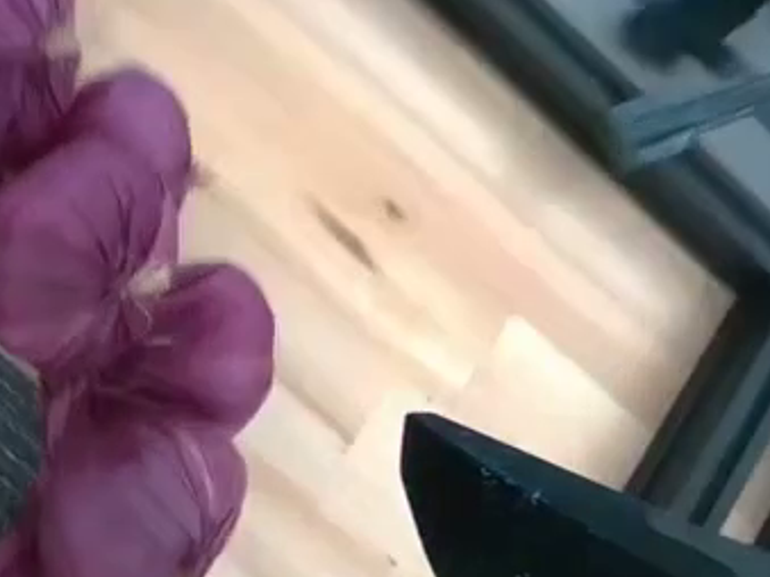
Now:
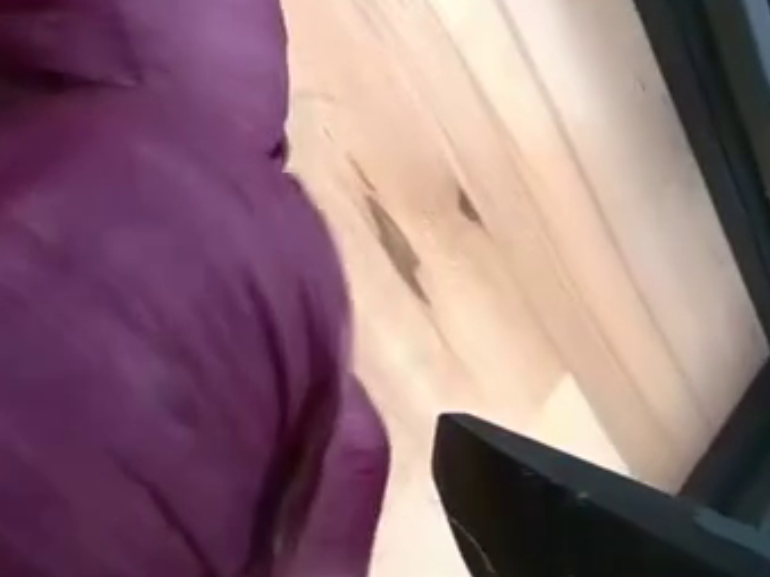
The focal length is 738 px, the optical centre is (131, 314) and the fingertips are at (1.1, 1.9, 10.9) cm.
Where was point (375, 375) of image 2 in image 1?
[348, 320]
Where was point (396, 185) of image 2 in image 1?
[337, 202]
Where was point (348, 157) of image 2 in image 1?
[298, 190]
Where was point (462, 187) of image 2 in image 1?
[388, 199]
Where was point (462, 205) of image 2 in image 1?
[390, 210]
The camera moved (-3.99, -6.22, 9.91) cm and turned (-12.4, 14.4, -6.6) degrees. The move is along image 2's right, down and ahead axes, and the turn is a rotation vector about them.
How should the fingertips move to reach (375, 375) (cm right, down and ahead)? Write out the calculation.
Match in image 1: (348, 320)
Lens distortion: small
With the camera's turn undone = (348, 320) rotated by (12.4, -14.4, 6.6) degrees = (166, 175)
Disparity in x = 166 - 375 = -209 px
Pixels from centre = 166 - 131 = 35 px
Depth = (focal length * move right - pixels from centre * move ahead) / disparity = (738 * (-3.99) - 35 * 9.91) / (-209) = (-2944.62 - 346.85) / (-209) = -3291.47 / (-209) = 15.7 cm
Right of the camera = (x - centre x) * depth / focal length = (375 - 131) * 15.7 / 738 = 5.2 cm
Down from the camera = (y - centre y) * depth / focal length = (375 - 314) * 15.7 / 738 = 1.3 cm
Offset = (right, down, depth) - fingertips = (5.2, 1.3, 15.7) - (1.1, 1.9, 10.9) = (4.1, -0.6, 4.8) cm
Would closing now pinch that exact spot? no
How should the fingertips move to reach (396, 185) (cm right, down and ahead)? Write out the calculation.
Match in image 1: (337, 202)
Lens distortion: small
With the camera's turn undone = (337, 202) rotated by (12.4, -14.4, 6.6) degrees = (173, 53)
Disparity in x = 173 - 396 = -223 px
Pixels from centre = 173 - 131 = 42 px
Depth = (focal length * move right - pixels from centre * move ahead) / disparity = (738 * (-3.99) - 42 * 9.91) / (-223) = (-2944.62 - 416.22) / (-223) = -3360.84 / (-223) = 15.1 cm
Right of the camera = (x - centre x) * depth / focal length = (396 - 131) * 15.1 / 738 = 5.4 cm
Down from the camera = (y - centre y) * depth / focal length = (185 - 314) * 15.1 / 738 = -2.6 cm
Offset = (right, down, depth) - fingertips = (5.4, -2.6, 15.1) - (1.1, 1.9, 10.9) = (4.3, -4.5, 4.2) cm
Would closing now pinch that exact spot? no
